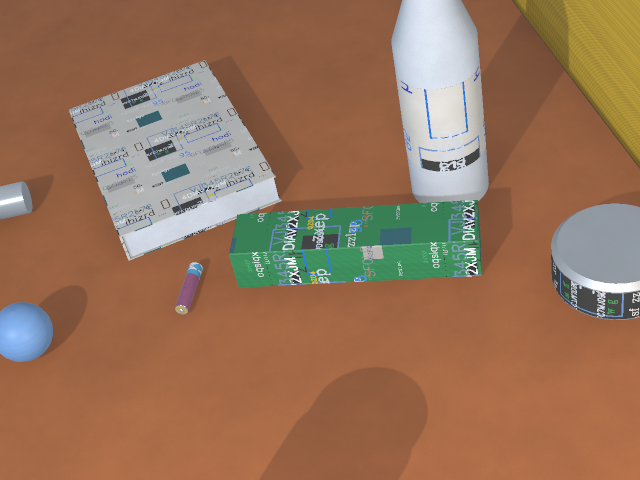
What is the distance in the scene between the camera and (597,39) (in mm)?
867

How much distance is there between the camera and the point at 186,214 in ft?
2.802

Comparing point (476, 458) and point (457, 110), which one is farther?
point (457, 110)

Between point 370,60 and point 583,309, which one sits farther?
point 370,60

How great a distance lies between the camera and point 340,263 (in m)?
0.788

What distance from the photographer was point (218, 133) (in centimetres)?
91.4

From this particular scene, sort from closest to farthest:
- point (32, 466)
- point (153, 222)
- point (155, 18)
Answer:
point (32, 466)
point (153, 222)
point (155, 18)

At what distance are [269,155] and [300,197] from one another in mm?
64

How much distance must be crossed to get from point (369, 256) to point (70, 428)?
0.780 ft

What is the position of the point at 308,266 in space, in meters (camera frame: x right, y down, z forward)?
(-0.008, 0.019, 0.793)

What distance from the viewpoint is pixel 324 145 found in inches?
36.29

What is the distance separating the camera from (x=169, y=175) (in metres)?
0.884

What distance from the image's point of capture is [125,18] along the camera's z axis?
3.689 ft

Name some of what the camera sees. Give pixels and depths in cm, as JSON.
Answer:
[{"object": "ball", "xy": [24, 332], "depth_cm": 76.9}, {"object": "book", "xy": [172, 159], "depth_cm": 89.8}]

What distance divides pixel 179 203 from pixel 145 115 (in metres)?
0.129

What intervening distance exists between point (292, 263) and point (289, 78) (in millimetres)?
265

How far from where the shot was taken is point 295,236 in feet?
2.604

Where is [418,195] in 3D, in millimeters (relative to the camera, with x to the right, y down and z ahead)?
(76, -34, 846)
